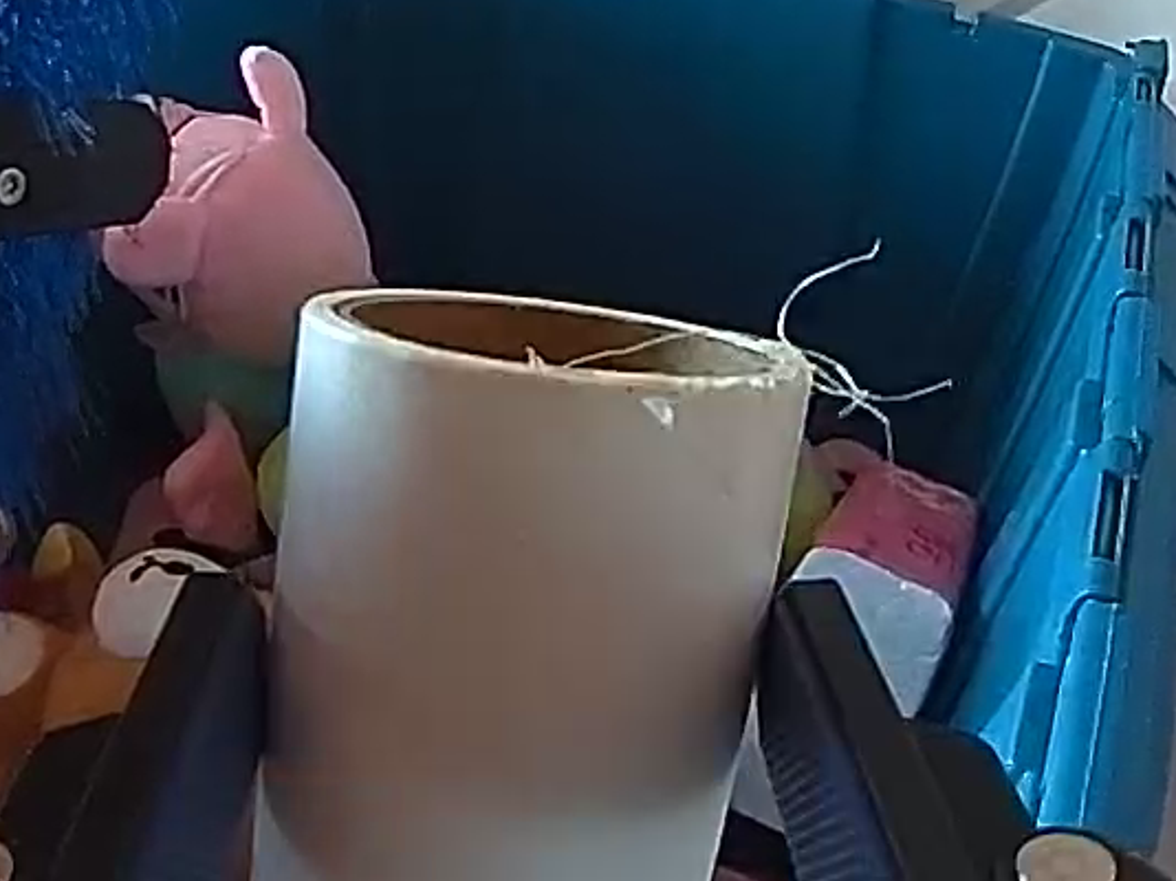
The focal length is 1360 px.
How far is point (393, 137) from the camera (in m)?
0.660
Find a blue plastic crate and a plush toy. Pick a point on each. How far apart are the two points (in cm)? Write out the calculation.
Blue plastic crate: pixel (545, 100), depth ≈ 61.5 cm
Plush toy: pixel (252, 230), depth ≈ 42.9 cm
Gap in the image plane ≈ 11.8 cm
Depth gap = 61.5 - 42.9 = 18.6 cm
Straight-line distance = √(gap in the image plane² + depth gap²) = √(11.8² + 18.6²) = 22.0 cm
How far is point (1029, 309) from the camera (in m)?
0.493
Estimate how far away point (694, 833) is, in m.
0.110
